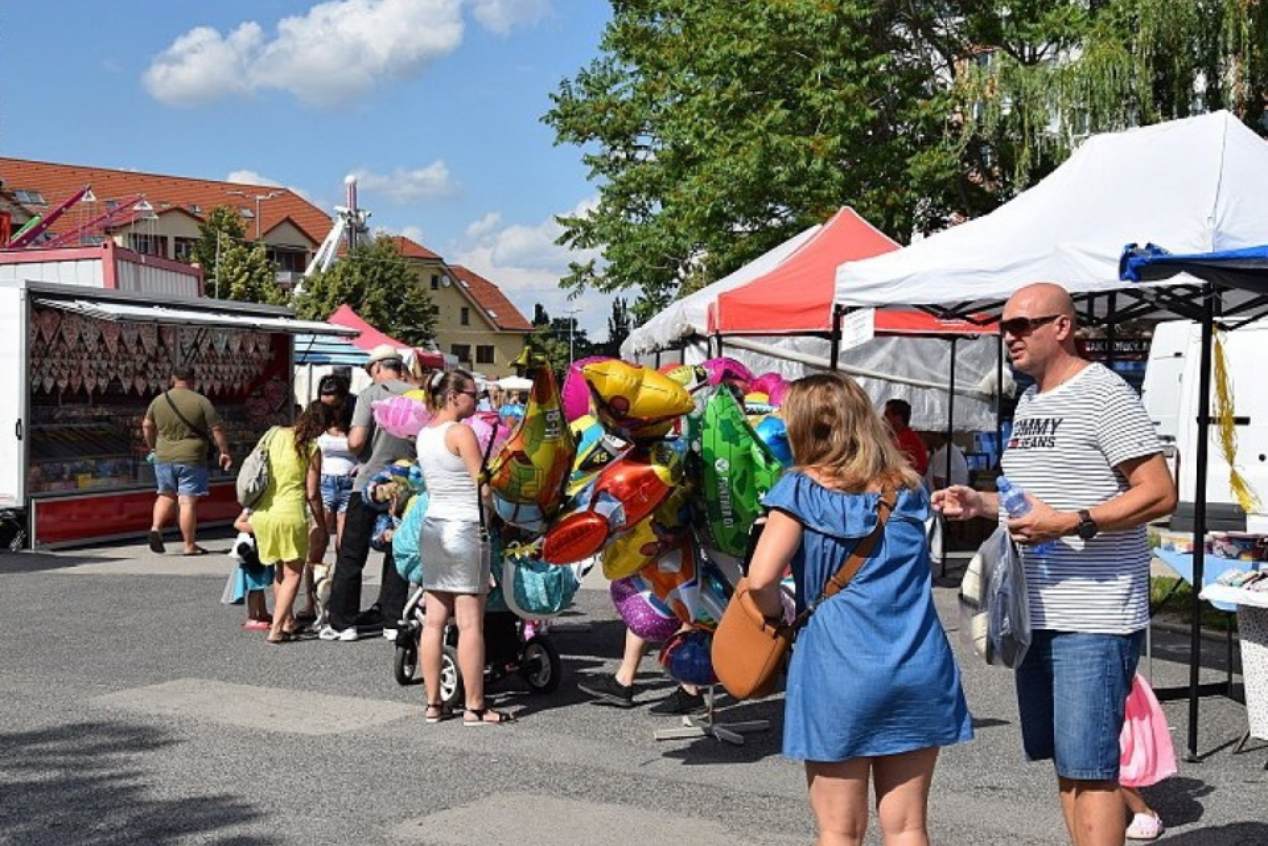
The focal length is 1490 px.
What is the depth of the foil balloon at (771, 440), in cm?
663.3
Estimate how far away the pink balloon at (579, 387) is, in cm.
704.3
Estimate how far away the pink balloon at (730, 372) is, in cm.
701.4
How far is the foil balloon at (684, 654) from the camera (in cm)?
680.5
